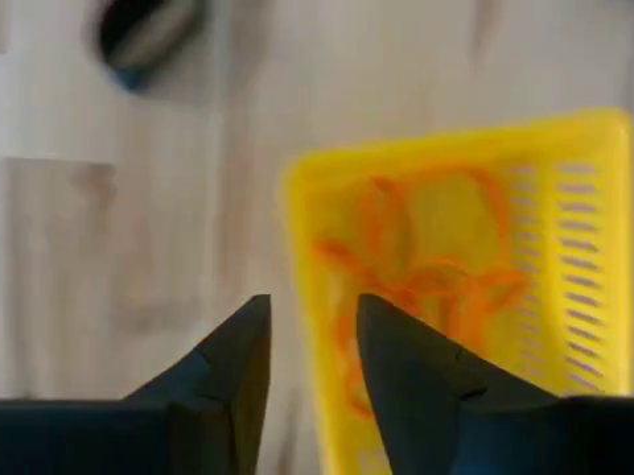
camera proximity the spot at 313,58 vs the spot at 250,396 ... the spot at 250,396
farther from viewpoint the spot at 444,387 vs the yellow basket seen at 542,238 ... the yellow basket seen at 542,238
range to the spot at 359,372 ... 8 inches
the spot at 181,346 z-depth ... 7 inches
spatial distance the spot at 313,58 to the yellow basket seen at 542,238 ... 5 inches
depth to the spot at 513,252 ... 8 inches
the spot at 465,24 camera distance ... 7 inches
